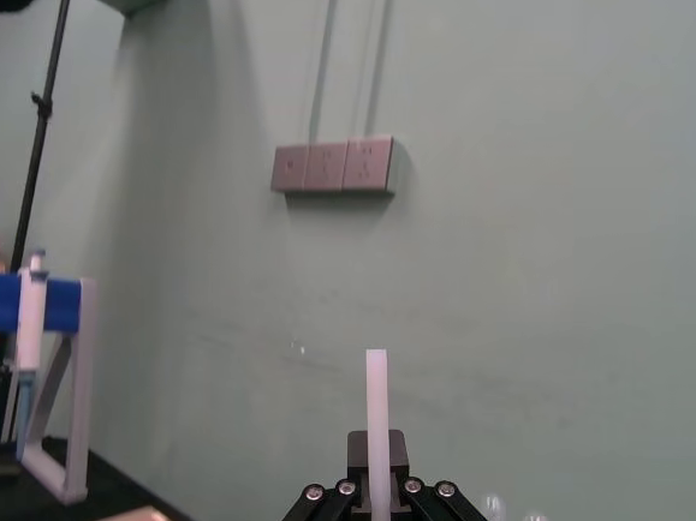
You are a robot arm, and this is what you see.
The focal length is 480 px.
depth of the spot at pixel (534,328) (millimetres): 637
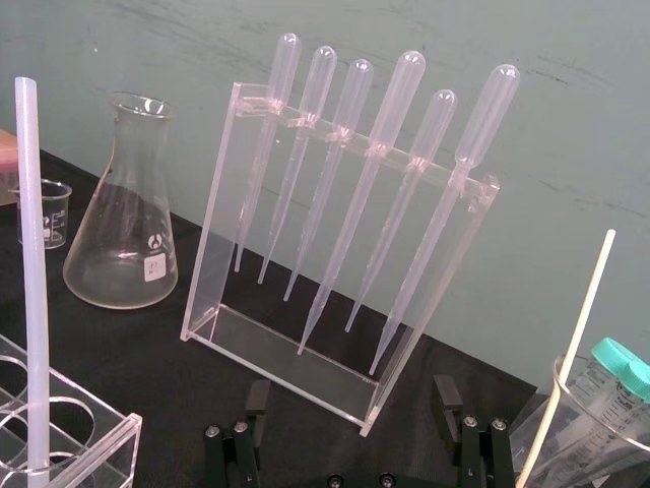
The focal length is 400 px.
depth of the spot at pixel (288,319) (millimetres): 367
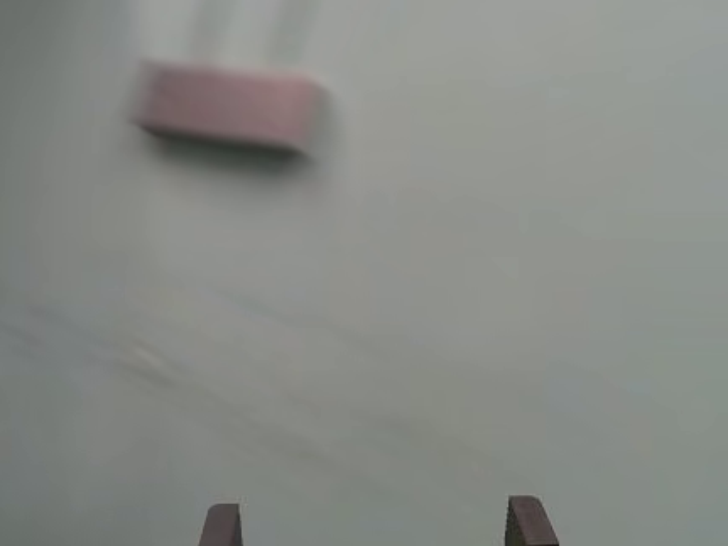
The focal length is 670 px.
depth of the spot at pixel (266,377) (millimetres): 773
